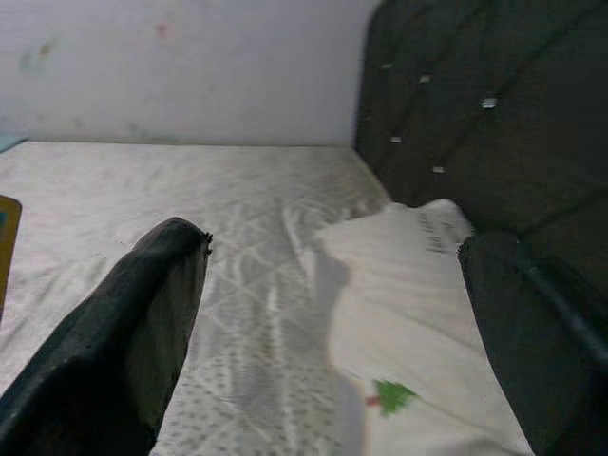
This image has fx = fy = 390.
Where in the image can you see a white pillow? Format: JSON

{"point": [408, 284]}

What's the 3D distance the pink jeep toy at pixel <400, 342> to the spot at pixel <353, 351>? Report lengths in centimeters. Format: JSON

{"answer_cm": null}

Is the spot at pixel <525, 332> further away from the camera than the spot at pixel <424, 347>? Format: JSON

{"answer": false}

